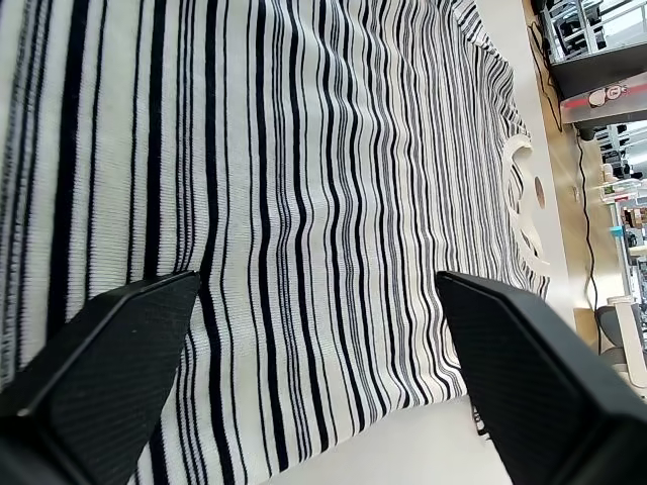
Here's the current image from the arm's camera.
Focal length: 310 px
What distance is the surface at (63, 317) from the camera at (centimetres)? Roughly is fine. 8 cm
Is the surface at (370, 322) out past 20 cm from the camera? no
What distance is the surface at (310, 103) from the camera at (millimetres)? 142 mm
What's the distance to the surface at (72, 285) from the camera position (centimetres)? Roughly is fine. 8 cm
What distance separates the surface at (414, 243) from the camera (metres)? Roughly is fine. 0.19 m
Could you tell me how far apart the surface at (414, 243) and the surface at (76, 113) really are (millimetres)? 167 mm
